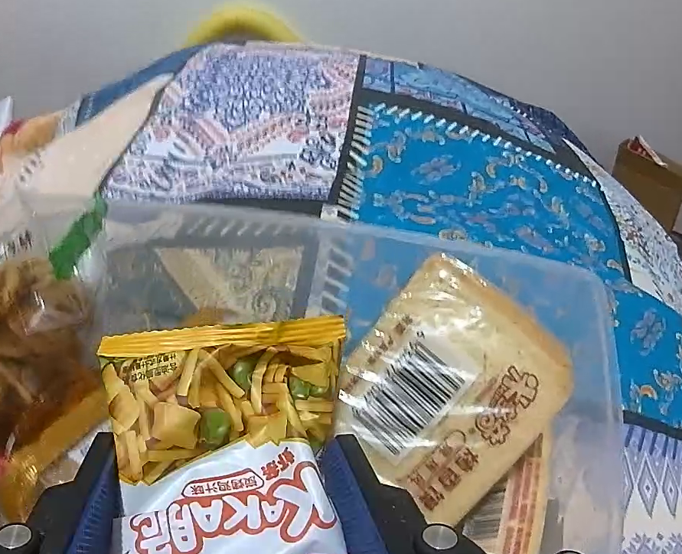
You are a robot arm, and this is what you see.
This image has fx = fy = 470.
camera to the surface at x=297, y=8 distance pls
Use millimeters.
=> 1075
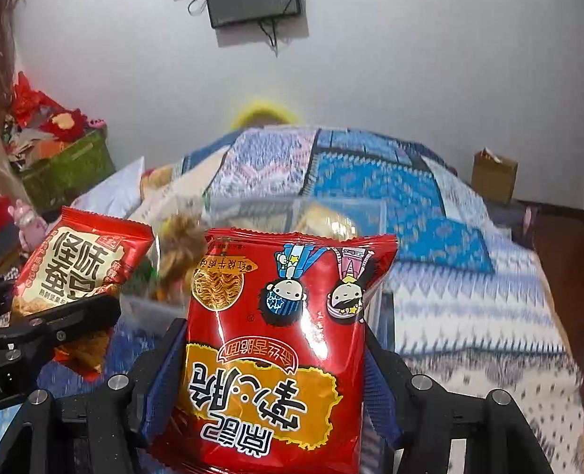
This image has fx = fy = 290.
camera to the surface at x=79, y=139 distance pls
Use millimeters.
=> 1250
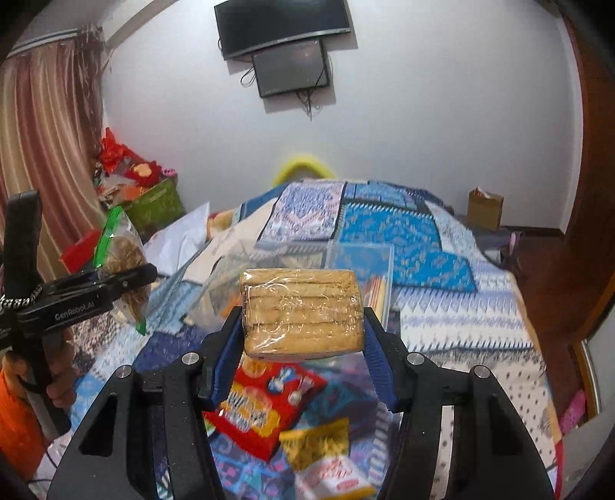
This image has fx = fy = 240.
camera to the surface at x=132, y=184 distance pls
Use millimeters.
=> 1257
